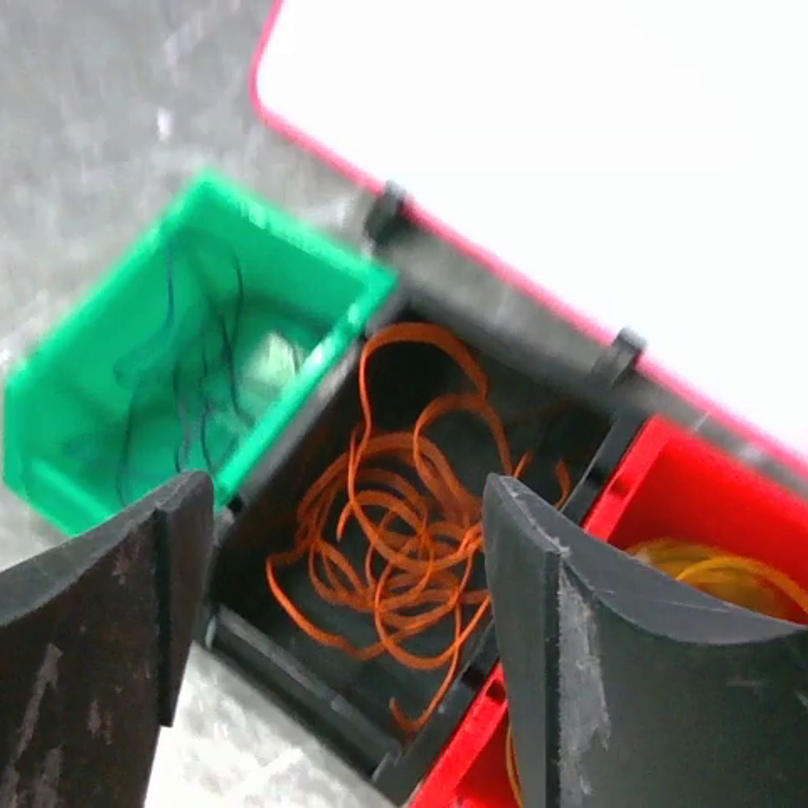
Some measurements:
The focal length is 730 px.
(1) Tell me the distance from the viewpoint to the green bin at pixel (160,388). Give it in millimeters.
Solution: I'd estimate 399 mm.
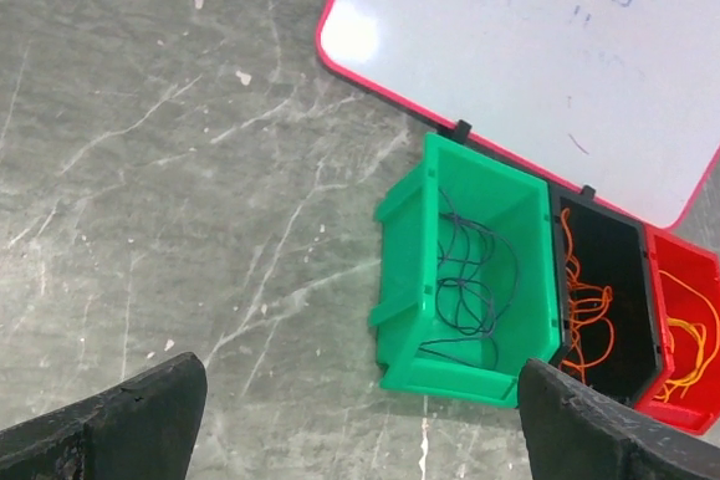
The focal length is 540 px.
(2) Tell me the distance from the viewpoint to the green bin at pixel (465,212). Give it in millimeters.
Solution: I'd estimate 466 mm.
